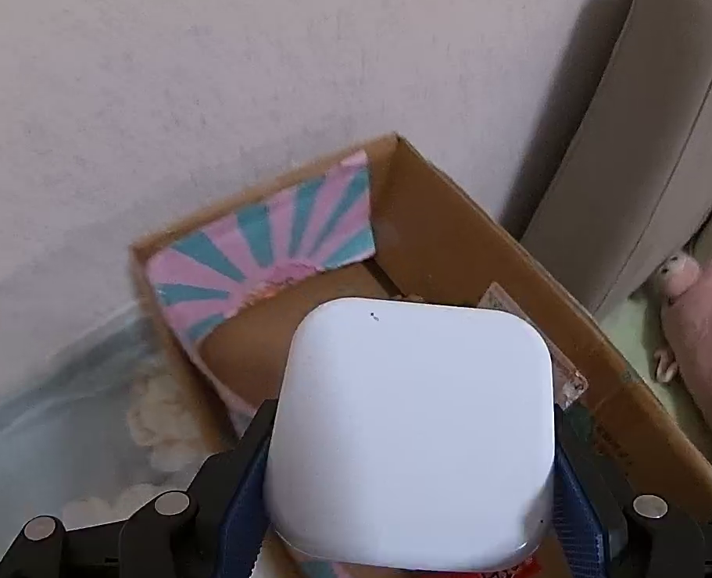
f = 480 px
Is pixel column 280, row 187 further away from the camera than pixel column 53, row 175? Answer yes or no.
Yes.
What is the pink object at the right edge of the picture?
A pink plush toy
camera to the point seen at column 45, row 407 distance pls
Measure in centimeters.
27.7 centimetres.
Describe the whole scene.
A gripper with dark jaws holds a white, rounded-corner object above an open cardboard box that has a pink and teal striped pattern on part of its inside. The box sits against a pale wall, with bluish material bearing pale flower-like shapes to the left. On the right are a grey upholstered-looking surface and part of a pink soft toy.
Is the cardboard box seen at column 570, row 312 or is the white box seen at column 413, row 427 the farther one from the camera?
The cardboard box.
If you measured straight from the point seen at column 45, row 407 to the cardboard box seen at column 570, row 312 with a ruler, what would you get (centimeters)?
33.3 centimetres.
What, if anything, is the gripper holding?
The gripper is holding a smooth white object with rounded corners between its two jaws.
